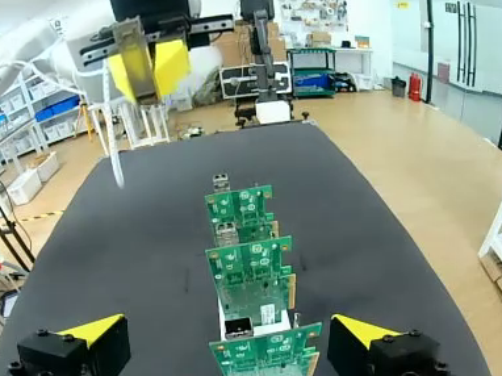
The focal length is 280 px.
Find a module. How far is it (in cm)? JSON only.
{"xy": [263, 363], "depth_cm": 16.9}
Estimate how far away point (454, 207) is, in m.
1.44
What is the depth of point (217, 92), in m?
3.60
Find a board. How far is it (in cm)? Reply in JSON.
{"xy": [239, 208], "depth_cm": 27.3}
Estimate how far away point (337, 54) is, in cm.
355.1
